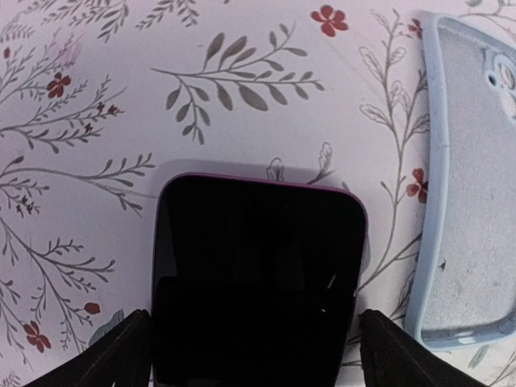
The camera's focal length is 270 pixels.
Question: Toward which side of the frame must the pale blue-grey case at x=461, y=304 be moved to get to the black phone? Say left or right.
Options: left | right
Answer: left

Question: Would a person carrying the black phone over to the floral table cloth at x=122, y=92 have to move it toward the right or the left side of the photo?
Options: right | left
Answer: left

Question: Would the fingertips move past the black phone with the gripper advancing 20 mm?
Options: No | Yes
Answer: Yes

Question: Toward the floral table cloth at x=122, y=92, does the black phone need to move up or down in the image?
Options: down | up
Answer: up

